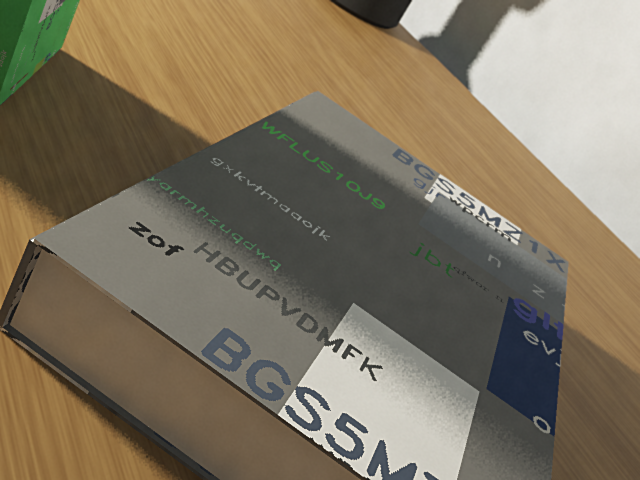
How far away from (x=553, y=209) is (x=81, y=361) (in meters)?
0.352

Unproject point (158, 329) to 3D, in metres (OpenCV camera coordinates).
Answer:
(-0.034, 0.019, 0.159)

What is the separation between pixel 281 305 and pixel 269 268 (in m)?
0.014

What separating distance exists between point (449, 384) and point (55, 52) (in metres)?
0.195

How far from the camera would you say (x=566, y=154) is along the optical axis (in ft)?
1.898

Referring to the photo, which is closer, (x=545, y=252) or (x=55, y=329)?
(x=55, y=329)

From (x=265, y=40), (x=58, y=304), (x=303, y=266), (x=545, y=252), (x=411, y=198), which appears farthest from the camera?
(x=265, y=40)

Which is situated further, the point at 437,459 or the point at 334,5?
the point at 334,5

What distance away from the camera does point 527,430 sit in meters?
0.200

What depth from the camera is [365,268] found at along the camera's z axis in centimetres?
22.5

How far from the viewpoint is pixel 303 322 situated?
187 millimetres

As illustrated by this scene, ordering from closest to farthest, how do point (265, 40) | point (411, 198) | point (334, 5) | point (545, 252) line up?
point (411, 198), point (545, 252), point (265, 40), point (334, 5)

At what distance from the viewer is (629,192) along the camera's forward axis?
536 mm

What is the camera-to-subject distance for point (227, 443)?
166mm

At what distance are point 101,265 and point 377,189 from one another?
13.1cm

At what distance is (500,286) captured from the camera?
0.864 feet

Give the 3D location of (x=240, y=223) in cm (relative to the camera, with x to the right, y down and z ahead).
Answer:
(-2.2, -0.4, 20.9)

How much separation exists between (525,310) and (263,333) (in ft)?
0.383

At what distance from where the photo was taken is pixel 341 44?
511mm

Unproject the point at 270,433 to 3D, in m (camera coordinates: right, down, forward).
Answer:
(-0.010, 0.041, 0.162)

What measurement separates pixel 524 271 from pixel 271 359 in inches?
5.72

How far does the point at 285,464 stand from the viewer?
0.163 meters

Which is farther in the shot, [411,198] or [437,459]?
[411,198]
